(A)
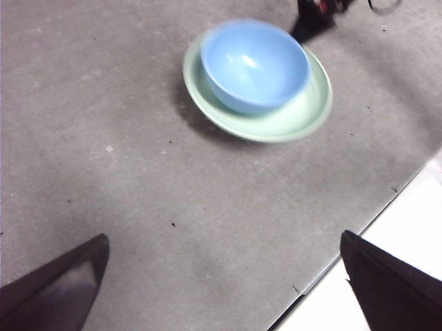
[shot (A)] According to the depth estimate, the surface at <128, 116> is 44.5 centimetres from the camera.
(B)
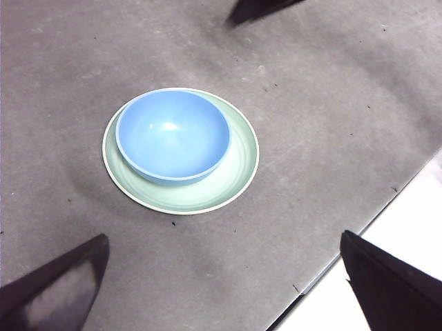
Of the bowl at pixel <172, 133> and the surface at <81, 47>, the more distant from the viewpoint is the surface at <81, 47>.
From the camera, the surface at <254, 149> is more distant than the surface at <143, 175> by 5.7 centimetres.
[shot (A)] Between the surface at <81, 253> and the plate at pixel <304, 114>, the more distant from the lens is the plate at pixel <304, 114>.
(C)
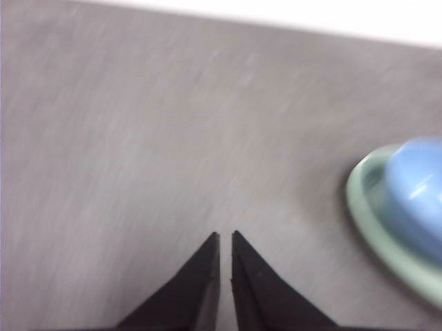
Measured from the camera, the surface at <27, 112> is 33.7 centimetres away.
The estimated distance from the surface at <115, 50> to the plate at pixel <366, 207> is 40.8 centimetres.
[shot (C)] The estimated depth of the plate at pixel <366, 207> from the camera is 29.6 centimetres.
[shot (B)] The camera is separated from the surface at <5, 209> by 35.2 centimetres.
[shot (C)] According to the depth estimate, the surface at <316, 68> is 55.0 centimetres from the camera.
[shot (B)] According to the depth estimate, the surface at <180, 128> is 43.9 centimetres from the camera.
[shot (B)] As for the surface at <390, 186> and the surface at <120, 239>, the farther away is the surface at <390, 186>.
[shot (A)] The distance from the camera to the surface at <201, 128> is 45.3 centimetres.
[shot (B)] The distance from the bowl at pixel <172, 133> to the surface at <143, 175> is 8.4 centimetres.
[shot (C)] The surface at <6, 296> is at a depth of 20.0 centimetres.
